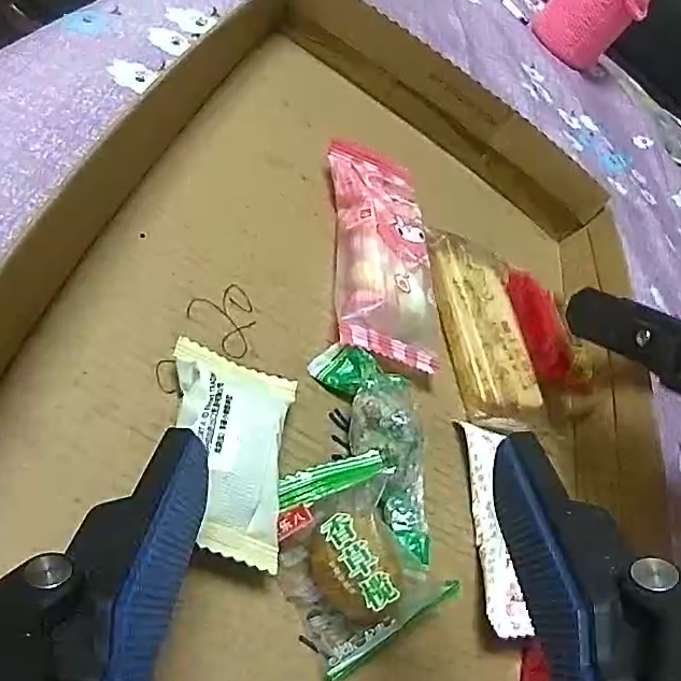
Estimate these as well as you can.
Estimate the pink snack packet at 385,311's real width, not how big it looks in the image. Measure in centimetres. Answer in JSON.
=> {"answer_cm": 3.1}
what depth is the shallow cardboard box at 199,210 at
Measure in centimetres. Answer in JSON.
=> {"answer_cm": 20.5}
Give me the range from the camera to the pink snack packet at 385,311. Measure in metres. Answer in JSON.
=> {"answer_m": 0.204}
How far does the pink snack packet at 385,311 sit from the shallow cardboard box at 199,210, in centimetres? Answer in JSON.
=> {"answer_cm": 6.7}
